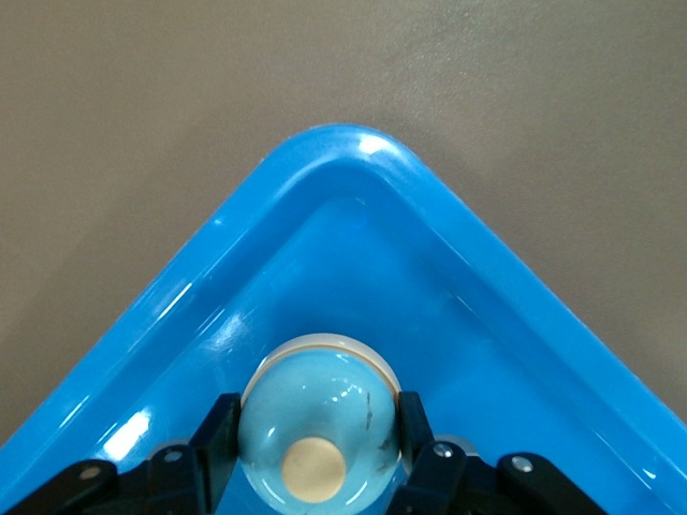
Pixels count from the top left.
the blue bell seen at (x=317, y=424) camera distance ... 12.7 cm
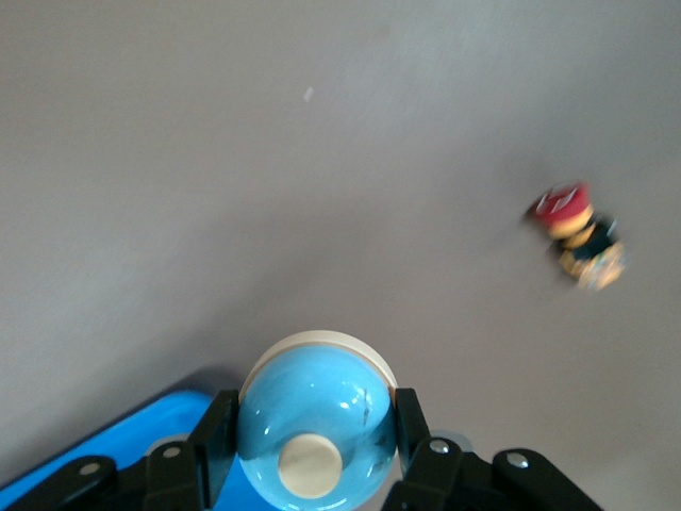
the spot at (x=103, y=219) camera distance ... 32.5 cm
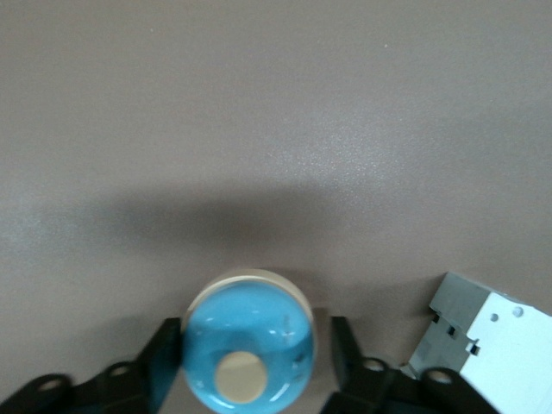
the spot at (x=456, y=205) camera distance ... 16.1 cm
